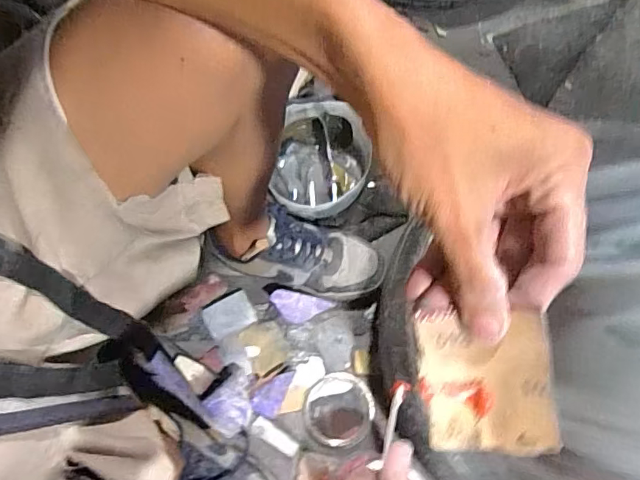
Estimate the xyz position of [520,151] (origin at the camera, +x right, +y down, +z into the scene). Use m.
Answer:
(0.079, -0.035, 0.194)

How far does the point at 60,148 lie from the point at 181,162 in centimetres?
8.1

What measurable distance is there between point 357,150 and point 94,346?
1.545ft

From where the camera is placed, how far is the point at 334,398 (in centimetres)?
69.4

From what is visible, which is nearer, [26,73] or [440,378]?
[440,378]

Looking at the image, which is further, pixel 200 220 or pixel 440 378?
pixel 200 220

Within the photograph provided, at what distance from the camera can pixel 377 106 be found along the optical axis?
19.6 cm

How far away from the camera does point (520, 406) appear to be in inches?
8.60

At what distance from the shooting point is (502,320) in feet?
0.72

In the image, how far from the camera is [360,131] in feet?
2.38

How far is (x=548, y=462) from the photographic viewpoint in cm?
35.0

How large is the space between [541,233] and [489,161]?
4.2cm

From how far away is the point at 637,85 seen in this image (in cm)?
83.7

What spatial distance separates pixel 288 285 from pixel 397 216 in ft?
0.67

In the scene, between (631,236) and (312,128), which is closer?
(631,236)

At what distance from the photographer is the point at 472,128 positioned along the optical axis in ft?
0.62

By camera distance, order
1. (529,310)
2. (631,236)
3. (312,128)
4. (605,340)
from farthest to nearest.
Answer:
(312,128) > (605,340) > (631,236) > (529,310)

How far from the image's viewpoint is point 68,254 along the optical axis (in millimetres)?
384

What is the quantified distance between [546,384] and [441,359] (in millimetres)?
46

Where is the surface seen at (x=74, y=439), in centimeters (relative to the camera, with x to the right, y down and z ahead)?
(-19.4, 15.7, 38.7)

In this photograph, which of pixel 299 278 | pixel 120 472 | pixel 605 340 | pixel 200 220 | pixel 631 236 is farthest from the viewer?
pixel 299 278

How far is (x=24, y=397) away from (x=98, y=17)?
26.4cm

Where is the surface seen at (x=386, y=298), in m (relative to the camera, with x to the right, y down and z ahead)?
(0.082, 0.073, 0.608)
